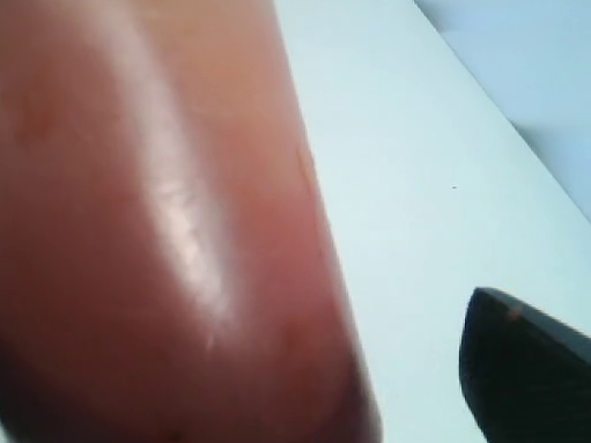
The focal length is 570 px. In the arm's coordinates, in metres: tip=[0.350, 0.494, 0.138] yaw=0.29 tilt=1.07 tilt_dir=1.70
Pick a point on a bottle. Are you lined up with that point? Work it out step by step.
Bottle: pixel (88, 102)
Going straight down, the gripper lands at: (227, 357)
Error right in the image ≈ -0.038 m
Error up in the image ≈ 0.009 m
Image right, in the arm's axes = (cos(yaw), sin(yaw)) = (cos(0.29), sin(0.29)) = (0.958, 0.286)
Image up, in the arm's axes = (-sin(yaw), cos(yaw)) = (-0.286, 0.958)
Move = error right × image right + error up × image up = -0.038 × (0.958, 0.286) + 0.009 × (-0.286, 0.958) = (-0.039, -0.002) m
Goal = tip + move = (0.350, 0.494) + (-0.039, -0.002) = (0.311, 0.492) m
Length of the move = √((-0.039)² + (-0.002)²) = 0.039 m
Lined up (within 0.02 m)? 0.039 ≥ 0.02, so no
